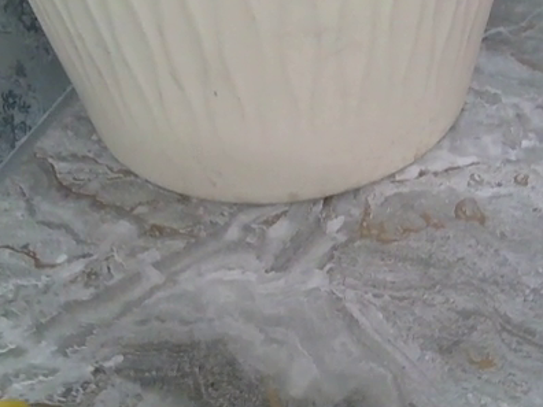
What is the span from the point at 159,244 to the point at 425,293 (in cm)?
11.8

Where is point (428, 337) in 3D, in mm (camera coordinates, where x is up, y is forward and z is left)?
(-51, 199, -59)

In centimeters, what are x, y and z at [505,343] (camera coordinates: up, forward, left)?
(-5.2, 19.4, -8.7)

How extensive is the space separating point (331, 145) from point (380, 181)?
4.5cm

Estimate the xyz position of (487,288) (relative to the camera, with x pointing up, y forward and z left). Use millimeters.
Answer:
(-34, 211, -87)

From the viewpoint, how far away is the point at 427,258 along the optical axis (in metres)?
0.224

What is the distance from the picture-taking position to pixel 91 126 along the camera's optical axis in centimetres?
31.2

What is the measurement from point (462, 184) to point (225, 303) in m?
0.124

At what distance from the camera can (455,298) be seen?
8.26 inches

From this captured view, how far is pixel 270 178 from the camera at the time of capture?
236 mm

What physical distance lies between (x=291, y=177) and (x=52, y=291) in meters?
0.114

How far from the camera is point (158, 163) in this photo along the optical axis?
0.819 feet

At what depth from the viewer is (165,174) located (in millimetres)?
254

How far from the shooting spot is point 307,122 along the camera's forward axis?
8.38 inches

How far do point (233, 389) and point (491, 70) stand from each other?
0.236 m

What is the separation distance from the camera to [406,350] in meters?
0.197

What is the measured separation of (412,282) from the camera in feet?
0.710

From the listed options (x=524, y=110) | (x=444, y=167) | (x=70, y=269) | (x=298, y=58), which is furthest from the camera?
(x=524, y=110)

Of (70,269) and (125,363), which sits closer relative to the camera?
(125,363)

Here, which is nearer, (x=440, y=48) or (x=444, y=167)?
(x=440, y=48)

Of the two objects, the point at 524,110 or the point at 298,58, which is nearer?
the point at 298,58

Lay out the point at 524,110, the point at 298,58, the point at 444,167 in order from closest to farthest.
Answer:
the point at 298,58 < the point at 444,167 < the point at 524,110

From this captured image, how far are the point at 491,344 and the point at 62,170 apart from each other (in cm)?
22.4
